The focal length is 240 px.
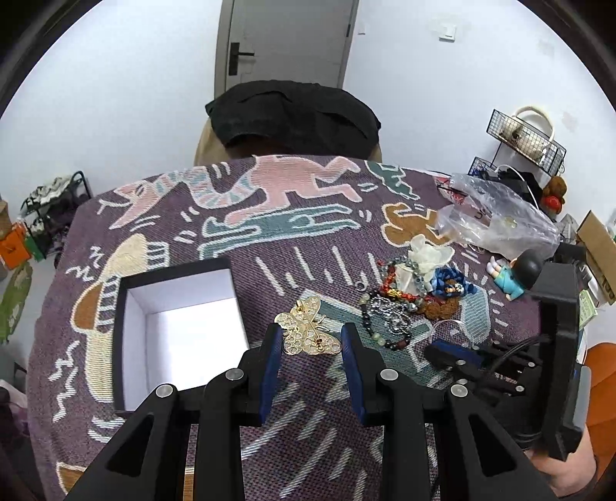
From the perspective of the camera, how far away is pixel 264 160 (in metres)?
0.373

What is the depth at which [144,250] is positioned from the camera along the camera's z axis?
0.826 feet

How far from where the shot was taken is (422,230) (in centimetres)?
35.7

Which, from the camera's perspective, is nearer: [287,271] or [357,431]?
[357,431]

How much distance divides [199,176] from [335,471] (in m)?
0.430

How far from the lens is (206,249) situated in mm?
268

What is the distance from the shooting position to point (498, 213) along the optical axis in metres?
0.349

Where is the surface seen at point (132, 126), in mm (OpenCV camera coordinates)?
(-1117, -888, 970)

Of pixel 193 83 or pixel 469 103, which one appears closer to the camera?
pixel 469 103

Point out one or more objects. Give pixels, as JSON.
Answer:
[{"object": "gold filigree butterfly brooch", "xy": [308, 328]}]

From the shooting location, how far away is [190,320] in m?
0.201

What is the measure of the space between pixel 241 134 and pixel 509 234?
0.569 m

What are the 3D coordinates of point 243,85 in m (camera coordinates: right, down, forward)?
(-0.181, -0.497, 0.488)

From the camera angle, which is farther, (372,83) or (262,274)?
(372,83)

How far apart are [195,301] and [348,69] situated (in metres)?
1.774

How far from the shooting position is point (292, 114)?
52.2cm

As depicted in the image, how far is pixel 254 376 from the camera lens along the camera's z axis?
3.14 inches

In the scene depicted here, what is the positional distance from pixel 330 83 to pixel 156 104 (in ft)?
3.870
